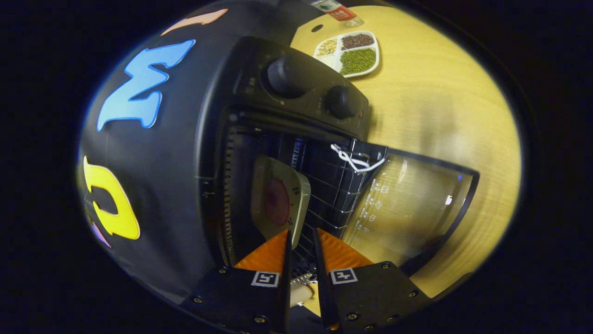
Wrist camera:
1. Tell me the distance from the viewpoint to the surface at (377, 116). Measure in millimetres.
172 mm.
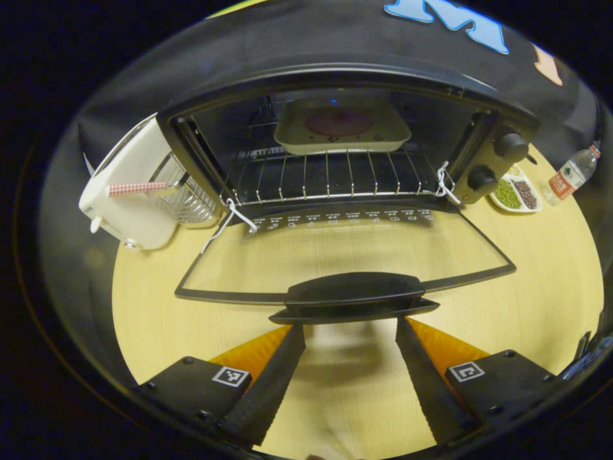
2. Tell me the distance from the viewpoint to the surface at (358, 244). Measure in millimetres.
232 mm.
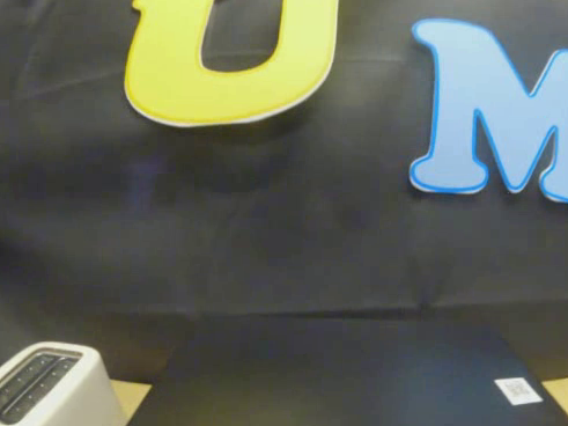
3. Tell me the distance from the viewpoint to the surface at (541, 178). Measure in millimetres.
456 mm.
